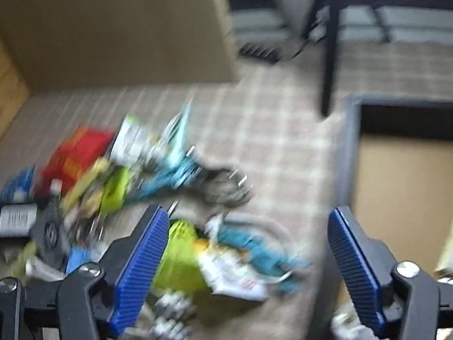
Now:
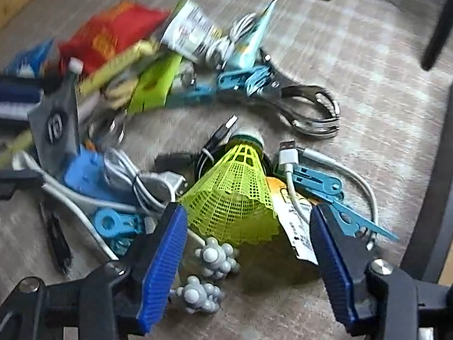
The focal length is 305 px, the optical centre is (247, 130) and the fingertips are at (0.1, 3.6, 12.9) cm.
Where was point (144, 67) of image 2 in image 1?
[105, 179]
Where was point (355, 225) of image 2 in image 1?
[271, 262]
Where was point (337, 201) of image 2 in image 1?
[255, 249]
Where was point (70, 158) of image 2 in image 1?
[67, 256]
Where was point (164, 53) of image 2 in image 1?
[114, 169]
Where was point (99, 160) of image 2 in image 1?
[87, 253]
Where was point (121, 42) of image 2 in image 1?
[85, 161]
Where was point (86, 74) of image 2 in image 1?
[65, 192]
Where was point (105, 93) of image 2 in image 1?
[82, 204]
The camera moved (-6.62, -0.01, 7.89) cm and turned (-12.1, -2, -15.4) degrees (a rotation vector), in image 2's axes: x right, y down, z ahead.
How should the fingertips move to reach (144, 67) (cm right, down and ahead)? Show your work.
In image 1: (105, 179)
Lens distortion: too large to triangulate
Depth: about 27.1 cm
Right of the camera: about -9.7 cm
Down from the camera: about -5.9 cm
From the fingertips = (right, down, depth) - fingertips = (-9.7, -5.9, 27.1) - (0.1, 3.6, 12.9) = (-9.8, -9.5, 14.2) cm
Between the fingers? no
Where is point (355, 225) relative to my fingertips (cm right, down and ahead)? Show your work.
In image 1: (271, 262)
Lens distortion: too large to triangulate
Depth: about 18.7 cm
Right of the camera: about 7.2 cm
Down from the camera: about 6.4 cm
From the fingertips = (right, down, depth) - fingertips = (7.2, 6.4, 18.7) - (0.1, 3.6, 12.9) = (7.1, 2.8, 5.8) cm
Between the fingers? no
